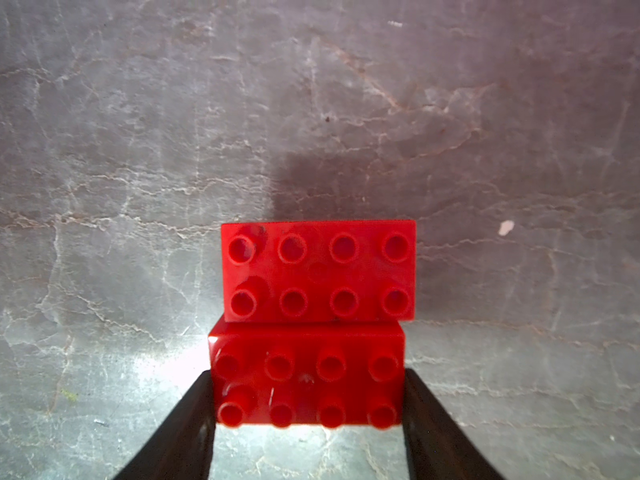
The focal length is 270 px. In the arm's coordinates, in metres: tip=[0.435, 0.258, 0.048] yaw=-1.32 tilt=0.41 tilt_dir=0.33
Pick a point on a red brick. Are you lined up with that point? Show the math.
Red brick: pixel (307, 357)
Where the gripper would land: (311, 388)
Offset right in the picture ≈ -0.001 m
Offset up in the picture ≈ 0.016 m
Picture right, in the arm's axes = (cos(yaw), sin(yaw)) = (cos(-1.32), sin(-1.32)) = (0.248, -0.969)
Picture up, in the arm's axes = (-sin(yaw), cos(yaw)) = (0.969, 0.248)
Move = offset right × picture right + offset up × picture up = -0.001 × (0.248, -0.969) + 0.016 × (0.969, 0.248) = (0.015, 0.005) m
Target = tip + move = (0.435, 0.258) + (0.015, 0.005) = (0.450, 0.263) m
Length of the move = √(0.015² + 0.005²) = 0.016 m
Lined up (within 0.02 m)? 0.016 < 0.02, so yes
